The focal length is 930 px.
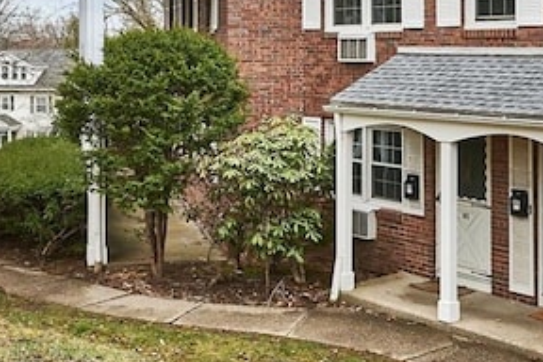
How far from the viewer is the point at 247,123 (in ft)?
46.2

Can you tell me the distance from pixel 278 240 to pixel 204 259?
2.66m

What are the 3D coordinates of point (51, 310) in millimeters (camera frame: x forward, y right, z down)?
(11383, -2523, 1491)

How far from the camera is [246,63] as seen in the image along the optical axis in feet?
46.7

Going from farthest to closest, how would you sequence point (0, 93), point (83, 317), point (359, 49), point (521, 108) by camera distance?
point (0, 93)
point (359, 49)
point (83, 317)
point (521, 108)

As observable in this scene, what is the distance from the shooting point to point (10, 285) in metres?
12.9

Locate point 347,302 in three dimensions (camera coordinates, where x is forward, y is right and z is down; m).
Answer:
(11.45, 0.94, 1.48)

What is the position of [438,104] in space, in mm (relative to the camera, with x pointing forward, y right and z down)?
(10205, 1852, -848)

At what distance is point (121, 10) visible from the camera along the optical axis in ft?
108

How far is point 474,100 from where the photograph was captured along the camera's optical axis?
32.6ft

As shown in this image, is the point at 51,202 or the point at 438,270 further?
the point at 51,202

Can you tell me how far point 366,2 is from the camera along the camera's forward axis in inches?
516

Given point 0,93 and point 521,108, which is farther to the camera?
point 0,93

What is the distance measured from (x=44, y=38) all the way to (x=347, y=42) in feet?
183

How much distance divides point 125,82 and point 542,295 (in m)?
5.93

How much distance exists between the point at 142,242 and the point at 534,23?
7944mm

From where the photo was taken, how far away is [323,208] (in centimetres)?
1319

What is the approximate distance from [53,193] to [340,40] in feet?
16.0

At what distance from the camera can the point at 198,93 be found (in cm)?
1254

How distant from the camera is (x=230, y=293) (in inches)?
479

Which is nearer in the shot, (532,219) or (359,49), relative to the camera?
(532,219)

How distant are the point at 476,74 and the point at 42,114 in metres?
56.3

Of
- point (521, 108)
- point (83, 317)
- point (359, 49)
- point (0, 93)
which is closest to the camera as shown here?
point (521, 108)
